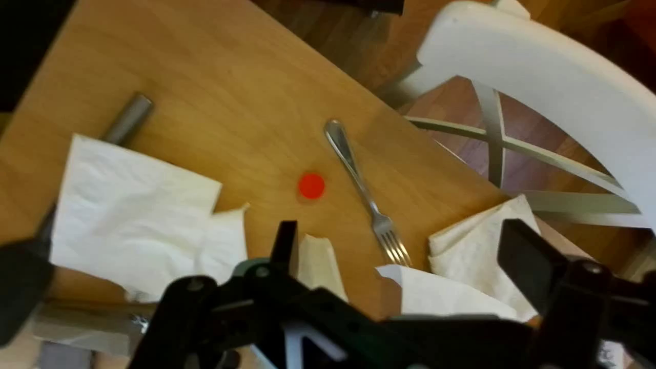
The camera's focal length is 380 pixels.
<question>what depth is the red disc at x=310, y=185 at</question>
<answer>46.9 cm</answer>
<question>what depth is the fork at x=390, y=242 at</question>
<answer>49.8 cm</answer>
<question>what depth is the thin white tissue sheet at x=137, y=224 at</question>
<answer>43.5 cm</answer>
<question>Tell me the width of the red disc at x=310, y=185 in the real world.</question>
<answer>3.2 cm</answer>
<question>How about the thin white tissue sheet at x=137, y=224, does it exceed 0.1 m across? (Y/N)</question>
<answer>Y</answer>
